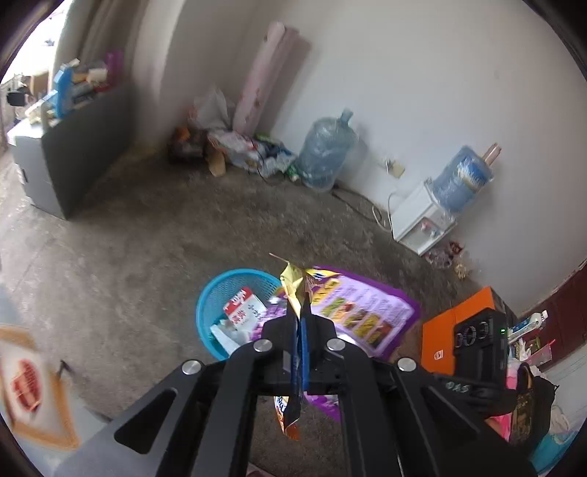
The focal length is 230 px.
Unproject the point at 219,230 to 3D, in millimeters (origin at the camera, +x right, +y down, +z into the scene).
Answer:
(-282, -63, 832)

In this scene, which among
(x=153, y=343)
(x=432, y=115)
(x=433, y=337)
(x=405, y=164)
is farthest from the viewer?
(x=405, y=164)

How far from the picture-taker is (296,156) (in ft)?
4.219

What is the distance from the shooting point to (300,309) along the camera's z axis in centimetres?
10.5

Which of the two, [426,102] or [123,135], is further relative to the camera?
[426,102]

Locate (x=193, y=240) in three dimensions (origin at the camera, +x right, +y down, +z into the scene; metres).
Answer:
(-0.359, -0.026, 0.762)

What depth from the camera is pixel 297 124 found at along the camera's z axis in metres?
1.250

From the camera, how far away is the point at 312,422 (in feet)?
1.805

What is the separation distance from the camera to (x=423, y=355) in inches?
32.82

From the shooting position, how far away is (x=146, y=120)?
82.5cm

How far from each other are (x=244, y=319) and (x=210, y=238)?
36.8 cm

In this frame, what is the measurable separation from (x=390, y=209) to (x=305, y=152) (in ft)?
2.381

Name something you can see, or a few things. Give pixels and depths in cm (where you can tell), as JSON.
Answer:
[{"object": "yellow snack packet", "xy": [292, 290]}, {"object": "patterned table", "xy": [33, 389]}, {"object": "orange box", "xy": [448, 338], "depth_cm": 75.3}, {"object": "white dispenser", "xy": [418, 224], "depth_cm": 117.9}, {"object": "grey cabinet", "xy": [73, 161]}]

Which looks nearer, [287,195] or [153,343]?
[153,343]

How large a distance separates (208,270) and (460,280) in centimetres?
178.6

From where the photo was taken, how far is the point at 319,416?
56.9 cm

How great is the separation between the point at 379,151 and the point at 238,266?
41.86 inches

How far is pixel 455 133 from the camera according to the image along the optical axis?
3.113 ft
